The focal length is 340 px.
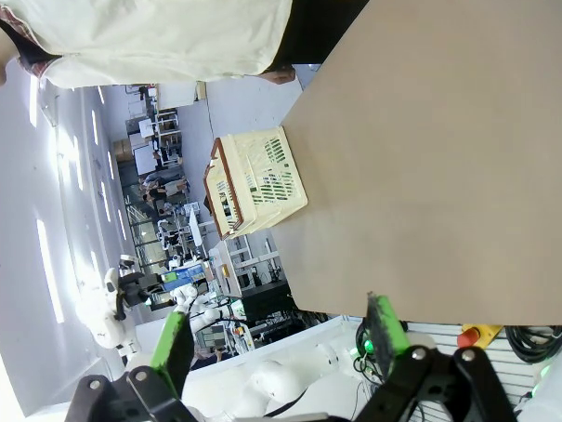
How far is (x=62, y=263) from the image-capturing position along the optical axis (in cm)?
330.5

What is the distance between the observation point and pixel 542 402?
38.7cm

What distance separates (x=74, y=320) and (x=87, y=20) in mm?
3693

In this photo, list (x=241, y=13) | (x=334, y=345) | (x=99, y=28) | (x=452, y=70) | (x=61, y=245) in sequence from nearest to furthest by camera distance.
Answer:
(x=452, y=70) → (x=99, y=28) → (x=241, y=13) → (x=334, y=345) → (x=61, y=245)

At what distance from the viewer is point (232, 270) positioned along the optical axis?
319.4 cm

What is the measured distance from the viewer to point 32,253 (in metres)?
2.563

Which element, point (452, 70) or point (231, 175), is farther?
point (231, 175)

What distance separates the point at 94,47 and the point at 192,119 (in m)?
5.150

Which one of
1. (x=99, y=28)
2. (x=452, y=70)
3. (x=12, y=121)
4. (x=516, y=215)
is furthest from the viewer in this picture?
(x=12, y=121)

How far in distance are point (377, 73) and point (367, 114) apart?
3.47 inches

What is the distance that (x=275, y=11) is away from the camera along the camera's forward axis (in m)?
0.608

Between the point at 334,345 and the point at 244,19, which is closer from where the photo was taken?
the point at 244,19

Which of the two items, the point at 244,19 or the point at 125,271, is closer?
the point at 244,19

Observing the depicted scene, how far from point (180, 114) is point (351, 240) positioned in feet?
18.726

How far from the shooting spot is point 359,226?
2.483ft

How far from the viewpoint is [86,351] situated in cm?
320.0

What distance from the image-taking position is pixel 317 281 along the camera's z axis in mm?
1038

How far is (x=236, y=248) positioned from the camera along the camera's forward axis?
454.3cm

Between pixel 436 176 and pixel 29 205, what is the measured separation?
352.5 cm

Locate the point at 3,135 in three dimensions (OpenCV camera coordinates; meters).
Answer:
(-2.547, -0.710, 2.279)

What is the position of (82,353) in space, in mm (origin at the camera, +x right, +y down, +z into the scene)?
(-2221, 1573, 3059)

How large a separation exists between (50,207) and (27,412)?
2.404 metres

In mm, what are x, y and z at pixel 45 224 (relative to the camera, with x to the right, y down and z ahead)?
(-2573, 133, 3062)
